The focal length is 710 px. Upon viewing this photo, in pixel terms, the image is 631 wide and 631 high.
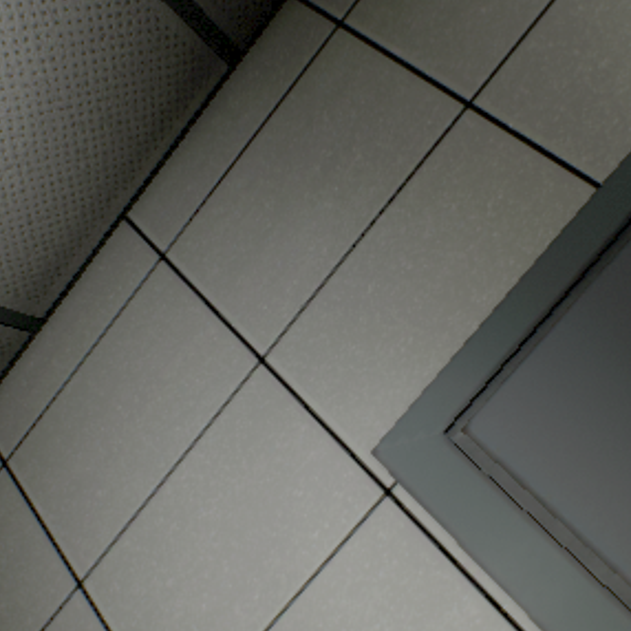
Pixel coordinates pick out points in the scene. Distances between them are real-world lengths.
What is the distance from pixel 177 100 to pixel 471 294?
1.03 meters

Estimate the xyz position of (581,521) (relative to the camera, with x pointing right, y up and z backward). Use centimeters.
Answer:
(53, -41, -136)

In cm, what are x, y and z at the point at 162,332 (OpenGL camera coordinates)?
(-43, -6, -202)

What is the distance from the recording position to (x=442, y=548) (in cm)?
149

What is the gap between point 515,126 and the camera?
1.67m

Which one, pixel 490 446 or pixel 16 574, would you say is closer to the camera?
pixel 490 446

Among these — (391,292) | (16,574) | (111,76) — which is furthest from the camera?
(16,574)

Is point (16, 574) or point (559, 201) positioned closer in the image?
point (559, 201)

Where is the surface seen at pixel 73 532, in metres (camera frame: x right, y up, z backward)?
(-0.68, -0.62, -1.99)

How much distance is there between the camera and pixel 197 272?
2.01m

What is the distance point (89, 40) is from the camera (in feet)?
5.90

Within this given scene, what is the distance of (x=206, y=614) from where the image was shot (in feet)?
5.64

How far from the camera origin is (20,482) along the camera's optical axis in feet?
7.00

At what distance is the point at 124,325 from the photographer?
2.09 meters

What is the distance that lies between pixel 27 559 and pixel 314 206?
51.6 inches

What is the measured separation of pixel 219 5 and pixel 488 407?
1.29 m

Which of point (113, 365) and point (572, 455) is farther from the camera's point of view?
point (113, 365)

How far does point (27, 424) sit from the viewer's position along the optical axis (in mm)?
2181

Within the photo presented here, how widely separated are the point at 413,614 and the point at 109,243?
1.41 meters

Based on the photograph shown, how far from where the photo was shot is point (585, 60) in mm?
1629

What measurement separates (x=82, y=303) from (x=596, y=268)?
149cm

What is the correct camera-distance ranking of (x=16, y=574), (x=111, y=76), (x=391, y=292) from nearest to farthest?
(x=391, y=292), (x=111, y=76), (x=16, y=574)

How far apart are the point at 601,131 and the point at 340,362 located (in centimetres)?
79
